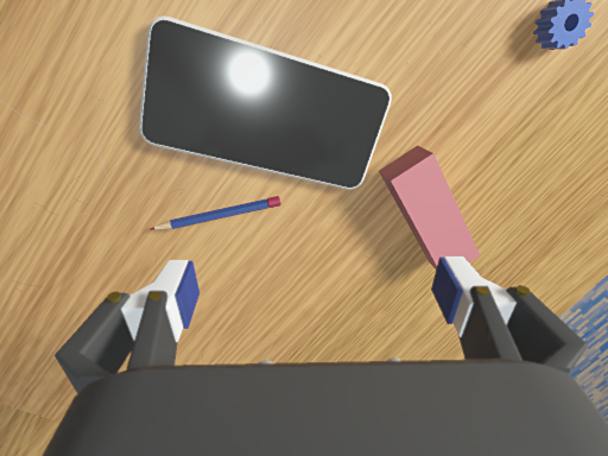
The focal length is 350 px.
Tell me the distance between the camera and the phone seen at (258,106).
about 22.5 cm
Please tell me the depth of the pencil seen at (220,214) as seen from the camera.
about 25.3 cm
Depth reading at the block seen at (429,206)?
about 25.6 cm
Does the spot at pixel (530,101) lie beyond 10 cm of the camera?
yep
